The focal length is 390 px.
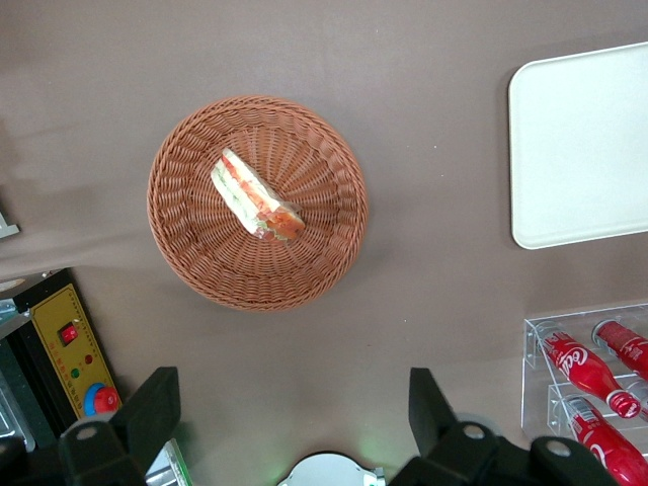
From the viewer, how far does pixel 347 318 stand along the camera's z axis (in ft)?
2.081

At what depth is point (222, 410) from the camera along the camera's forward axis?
0.682 m

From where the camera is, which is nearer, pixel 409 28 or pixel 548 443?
pixel 548 443

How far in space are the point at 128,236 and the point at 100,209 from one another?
0.177ft

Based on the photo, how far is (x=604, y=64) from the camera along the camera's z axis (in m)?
0.527

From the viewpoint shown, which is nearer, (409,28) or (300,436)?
(409,28)

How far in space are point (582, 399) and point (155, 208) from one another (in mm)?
698

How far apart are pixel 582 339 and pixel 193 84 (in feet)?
2.370

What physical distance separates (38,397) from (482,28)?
2.497ft

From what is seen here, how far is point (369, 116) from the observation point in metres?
0.544

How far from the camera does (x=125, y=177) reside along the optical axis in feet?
1.844

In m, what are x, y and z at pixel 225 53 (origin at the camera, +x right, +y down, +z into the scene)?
(-0.134, -0.258, 0.517)

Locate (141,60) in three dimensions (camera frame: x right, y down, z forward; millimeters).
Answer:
(-246, -250, 518)

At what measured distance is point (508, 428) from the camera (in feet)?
2.310

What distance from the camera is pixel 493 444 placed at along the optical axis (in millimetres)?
99

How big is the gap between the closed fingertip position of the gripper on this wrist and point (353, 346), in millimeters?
502

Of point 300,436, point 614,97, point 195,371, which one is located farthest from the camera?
point 300,436

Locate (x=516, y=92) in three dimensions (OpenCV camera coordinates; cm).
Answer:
(26.1, -21.4, 53.6)

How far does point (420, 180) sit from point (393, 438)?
46.3cm

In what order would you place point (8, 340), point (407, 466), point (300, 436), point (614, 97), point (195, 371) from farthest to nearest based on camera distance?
point (300, 436) → point (195, 371) → point (614, 97) → point (8, 340) → point (407, 466)

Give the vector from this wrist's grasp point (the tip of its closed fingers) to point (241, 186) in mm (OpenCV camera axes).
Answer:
(-93, -128, 319)

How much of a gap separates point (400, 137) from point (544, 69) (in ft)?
0.690

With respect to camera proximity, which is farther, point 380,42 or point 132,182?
point 132,182

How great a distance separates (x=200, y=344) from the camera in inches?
25.34

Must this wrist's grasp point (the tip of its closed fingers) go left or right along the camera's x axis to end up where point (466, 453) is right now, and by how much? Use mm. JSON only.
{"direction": "right", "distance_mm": 46}

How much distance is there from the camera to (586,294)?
630mm

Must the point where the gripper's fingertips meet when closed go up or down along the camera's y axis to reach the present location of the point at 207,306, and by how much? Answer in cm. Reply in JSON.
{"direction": "down", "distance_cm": 4.0}
